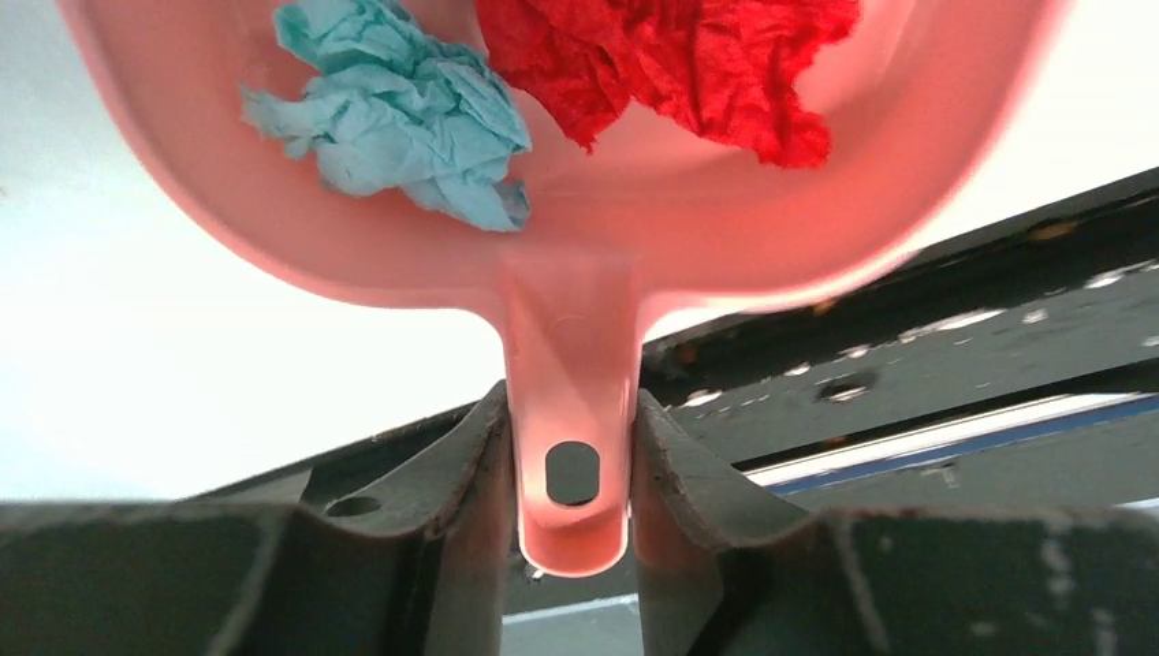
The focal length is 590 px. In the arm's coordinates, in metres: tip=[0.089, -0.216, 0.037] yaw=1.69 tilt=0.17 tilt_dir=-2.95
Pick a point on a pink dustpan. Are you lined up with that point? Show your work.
Pink dustpan: pixel (674, 226)
Where the gripper would land: (576, 400)
Error right in the image: about 0.021 m
Error up in the image: about 0.045 m
Image right, in the arm's axes = (cos(yaw), sin(yaw)) = (cos(1.69), sin(1.69)) = (-0.119, 0.993)
Image up, in the arm's axes = (-sin(yaw), cos(yaw)) = (-0.993, -0.119)
Move = error right * image right + error up * image up = 0.021 * (-0.119, 0.993) + 0.045 * (-0.993, -0.119) = (-0.047, 0.015) m
Goal = tip + move = (0.089, -0.216) + (-0.047, 0.015) = (0.042, -0.201) m
Distance to move = sqrt((-0.047)^2 + 0.015^2) = 0.049 m
Lined up (within 0.02 m)? 0.049 >= 0.02, so no
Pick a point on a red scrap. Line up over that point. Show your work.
Red scrap: pixel (705, 58)
Where the gripper would land: (576, 400)
Error right in the image: about 0.025 m
Error up in the image: about 0.079 m
Image right, in the arm's axes = (cos(yaw), sin(yaw)) = (cos(1.69), sin(1.69)) = (-0.119, 0.993)
Image up, in the arm's axes = (-sin(yaw), cos(yaw)) = (-0.993, -0.119)
Move = error right * image right + error up * image up = 0.025 * (-0.119, 0.993) + 0.079 * (-0.993, -0.119) = (-0.081, 0.015) m
Goal = tip + move = (0.089, -0.216) + (-0.081, 0.015) = (0.008, -0.201) m
Distance to move = sqrt((-0.081)^2 + 0.015^2) = 0.082 m
Lined up to begin with (within 0.02 m)? 0.082 >= 0.02, so no
